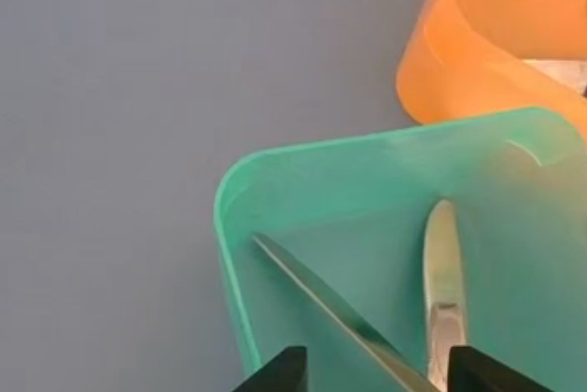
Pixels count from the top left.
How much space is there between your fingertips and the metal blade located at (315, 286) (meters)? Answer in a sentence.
Right now, the metal blade located at (315, 286) is 0.097 m from the gripper tips.
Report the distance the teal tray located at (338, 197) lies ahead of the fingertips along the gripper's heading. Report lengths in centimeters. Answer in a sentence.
The fingertips would draw even with the teal tray located at (338, 197) after a forward move of 10.4 cm.
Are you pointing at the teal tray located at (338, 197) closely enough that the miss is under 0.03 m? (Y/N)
Y.
